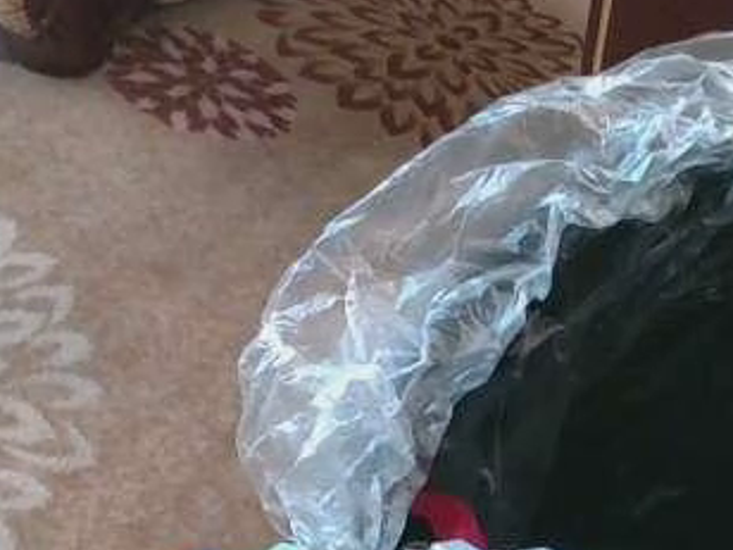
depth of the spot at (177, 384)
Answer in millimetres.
715 millimetres
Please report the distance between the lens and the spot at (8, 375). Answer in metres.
0.664 metres
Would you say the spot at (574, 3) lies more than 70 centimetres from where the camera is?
yes
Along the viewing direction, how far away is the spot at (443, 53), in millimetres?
1315 millimetres
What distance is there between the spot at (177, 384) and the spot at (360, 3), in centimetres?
78.9 centimetres
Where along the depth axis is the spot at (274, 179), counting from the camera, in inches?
37.8 inches
